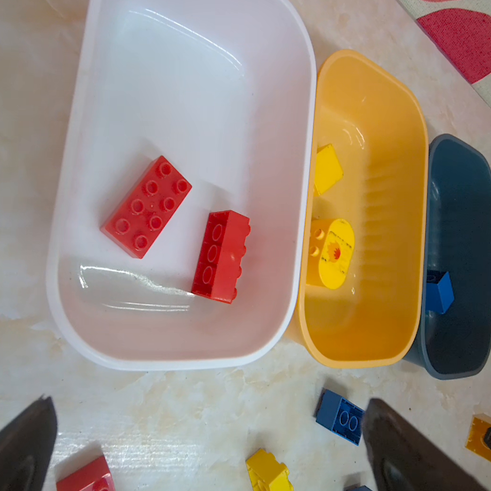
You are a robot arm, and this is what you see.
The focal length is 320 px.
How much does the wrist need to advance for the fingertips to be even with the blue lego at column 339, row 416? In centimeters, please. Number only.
14.0

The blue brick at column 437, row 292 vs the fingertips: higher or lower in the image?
higher

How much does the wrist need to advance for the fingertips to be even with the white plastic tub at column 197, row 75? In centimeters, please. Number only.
22.8

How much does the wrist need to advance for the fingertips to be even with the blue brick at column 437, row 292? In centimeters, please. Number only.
25.2

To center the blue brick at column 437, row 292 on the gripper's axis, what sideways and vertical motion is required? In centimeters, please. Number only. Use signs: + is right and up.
28.4, -14.7

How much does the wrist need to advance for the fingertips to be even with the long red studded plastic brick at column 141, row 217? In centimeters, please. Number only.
13.8

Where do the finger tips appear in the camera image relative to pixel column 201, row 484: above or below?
above

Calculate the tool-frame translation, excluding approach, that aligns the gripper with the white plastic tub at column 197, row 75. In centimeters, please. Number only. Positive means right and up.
-0.6, 7.8

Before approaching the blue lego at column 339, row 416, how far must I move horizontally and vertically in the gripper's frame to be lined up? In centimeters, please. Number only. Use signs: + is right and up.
13.1, -20.3

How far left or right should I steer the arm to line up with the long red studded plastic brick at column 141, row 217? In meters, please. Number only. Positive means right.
-0.044

